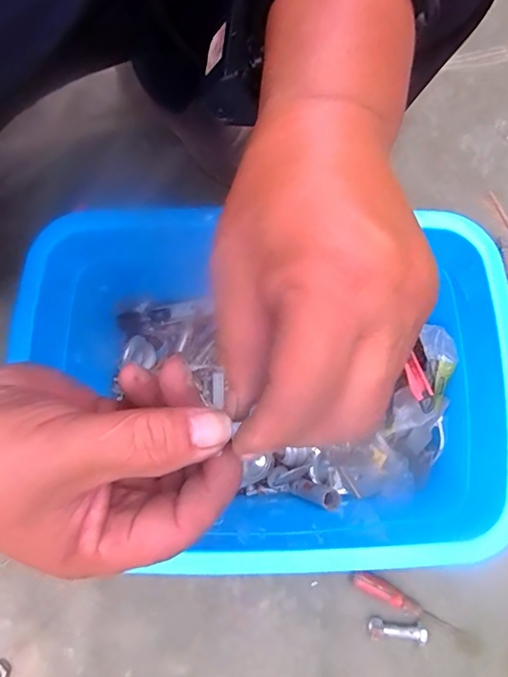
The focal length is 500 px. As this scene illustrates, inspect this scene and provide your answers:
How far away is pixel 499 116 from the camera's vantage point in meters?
0.67

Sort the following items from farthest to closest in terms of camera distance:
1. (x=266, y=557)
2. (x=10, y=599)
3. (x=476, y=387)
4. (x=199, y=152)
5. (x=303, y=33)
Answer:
(x=199, y=152)
(x=10, y=599)
(x=476, y=387)
(x=266, y=557)
(x=303, y=33)

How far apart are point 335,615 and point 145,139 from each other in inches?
24.46

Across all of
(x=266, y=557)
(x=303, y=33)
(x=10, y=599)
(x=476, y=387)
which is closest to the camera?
(x=303, y=33)

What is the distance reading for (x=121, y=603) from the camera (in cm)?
55.3

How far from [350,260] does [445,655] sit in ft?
1.85

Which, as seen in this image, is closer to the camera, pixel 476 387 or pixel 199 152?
pixel 476 387

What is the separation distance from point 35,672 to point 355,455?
405 mm

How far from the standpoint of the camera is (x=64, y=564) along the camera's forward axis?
0.645 feet

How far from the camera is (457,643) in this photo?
1.795 feet

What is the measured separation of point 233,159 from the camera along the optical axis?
616 millimetres

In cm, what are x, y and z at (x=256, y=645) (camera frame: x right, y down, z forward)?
(0.4, 32.7, 54.3)

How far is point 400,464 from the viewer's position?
1.623ft

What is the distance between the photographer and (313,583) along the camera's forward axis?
563 millimetres

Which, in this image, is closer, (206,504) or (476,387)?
(206,504)

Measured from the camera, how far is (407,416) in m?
0.49

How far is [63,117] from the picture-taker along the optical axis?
25.40 inches

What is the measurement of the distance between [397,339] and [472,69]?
0.69 metres

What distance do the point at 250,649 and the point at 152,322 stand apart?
1.219 ft

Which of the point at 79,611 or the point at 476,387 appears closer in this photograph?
the point at 476,387

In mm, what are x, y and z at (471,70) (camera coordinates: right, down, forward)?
(302, -373, 684)

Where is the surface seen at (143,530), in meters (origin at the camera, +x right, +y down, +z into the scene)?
(-0.043, 0.076, 0.202)

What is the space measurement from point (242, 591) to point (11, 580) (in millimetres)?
248
